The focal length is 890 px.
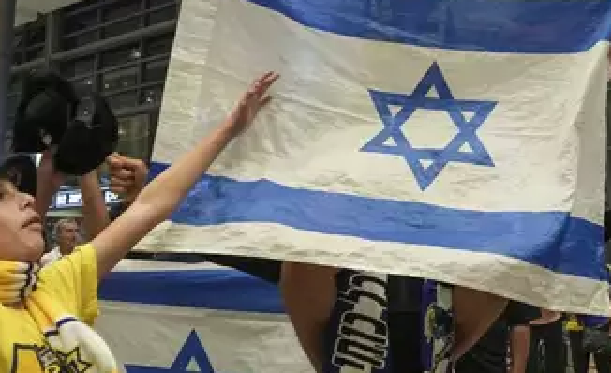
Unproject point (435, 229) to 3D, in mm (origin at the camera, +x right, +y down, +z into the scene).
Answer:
(275, 91, 1862)

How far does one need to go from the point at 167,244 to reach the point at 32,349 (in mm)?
495

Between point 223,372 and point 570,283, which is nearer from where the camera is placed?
point 570,283

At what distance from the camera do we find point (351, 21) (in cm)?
215

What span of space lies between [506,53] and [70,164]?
3.72 ft

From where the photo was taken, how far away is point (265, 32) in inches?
85.3

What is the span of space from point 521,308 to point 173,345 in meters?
1.05

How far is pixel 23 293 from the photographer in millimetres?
1586

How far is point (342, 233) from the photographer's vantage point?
73.9 inches

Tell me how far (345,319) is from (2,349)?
0.67m

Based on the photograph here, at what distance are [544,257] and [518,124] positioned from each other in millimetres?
365

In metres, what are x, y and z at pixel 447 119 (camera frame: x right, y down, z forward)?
(0.33, -0.16, 2.05)

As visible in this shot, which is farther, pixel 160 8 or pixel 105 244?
pixel 160 8

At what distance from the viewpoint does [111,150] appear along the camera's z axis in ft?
7.91

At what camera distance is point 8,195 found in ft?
5.34

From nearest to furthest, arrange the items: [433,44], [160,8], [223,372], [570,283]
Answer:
[570,283]
[433,44]
[223,372]
[160,8]

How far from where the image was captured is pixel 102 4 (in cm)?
1438

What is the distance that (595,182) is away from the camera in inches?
75.0

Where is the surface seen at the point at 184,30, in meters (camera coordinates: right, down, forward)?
(-0.29, -0.37, 2.15)

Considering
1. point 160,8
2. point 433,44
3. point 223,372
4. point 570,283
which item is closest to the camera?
point 570,283

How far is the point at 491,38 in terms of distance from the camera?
211 centimetres

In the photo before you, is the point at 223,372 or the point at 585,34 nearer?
the point at 585,34

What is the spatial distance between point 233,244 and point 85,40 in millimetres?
13570
